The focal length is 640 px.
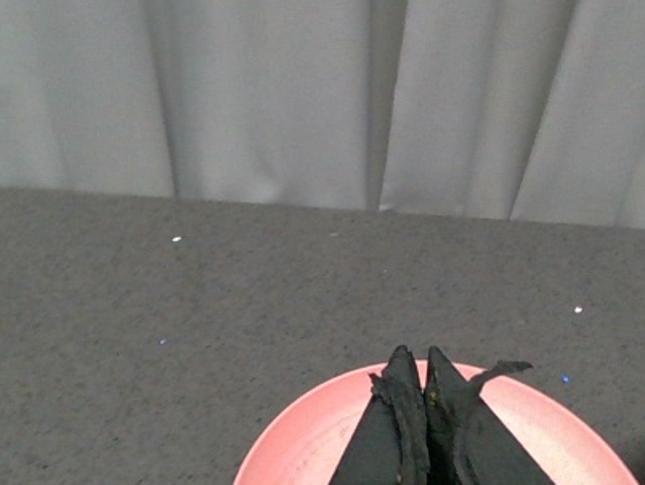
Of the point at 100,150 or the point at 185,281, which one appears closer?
the point at 185,281

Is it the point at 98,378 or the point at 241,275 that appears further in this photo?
the point at 241,275

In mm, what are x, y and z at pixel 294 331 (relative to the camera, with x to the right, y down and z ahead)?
(-21, 68, 486)

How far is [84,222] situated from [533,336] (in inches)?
16.21

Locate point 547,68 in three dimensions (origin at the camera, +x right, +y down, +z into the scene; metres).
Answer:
(0.189, -0.146, 0.530)

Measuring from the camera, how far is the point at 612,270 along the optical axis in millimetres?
557

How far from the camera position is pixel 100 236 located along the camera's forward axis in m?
0.585

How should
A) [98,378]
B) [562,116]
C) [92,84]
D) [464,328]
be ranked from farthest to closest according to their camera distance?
[92,84]
[562,116]
[464,328]
[98,378]

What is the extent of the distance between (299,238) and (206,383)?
7.27 inches

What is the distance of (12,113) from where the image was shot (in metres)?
0.611

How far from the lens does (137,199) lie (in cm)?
63.7

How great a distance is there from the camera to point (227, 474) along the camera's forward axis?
1.259 ft

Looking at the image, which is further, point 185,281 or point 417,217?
point 417,217

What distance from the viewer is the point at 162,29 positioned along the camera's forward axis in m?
0.559

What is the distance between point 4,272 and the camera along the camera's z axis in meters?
0.544

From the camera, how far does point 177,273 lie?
1.781ft

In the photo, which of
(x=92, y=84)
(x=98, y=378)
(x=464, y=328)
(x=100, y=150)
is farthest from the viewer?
(x=100, y=150)

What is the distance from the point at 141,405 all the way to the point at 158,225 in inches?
8.48

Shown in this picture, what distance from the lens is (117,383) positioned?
0.444 meters

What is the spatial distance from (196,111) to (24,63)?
154 mm

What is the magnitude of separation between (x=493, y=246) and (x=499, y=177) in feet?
0.218

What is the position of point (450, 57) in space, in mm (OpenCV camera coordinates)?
(103, -150, 516)

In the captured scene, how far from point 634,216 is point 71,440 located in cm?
52.3
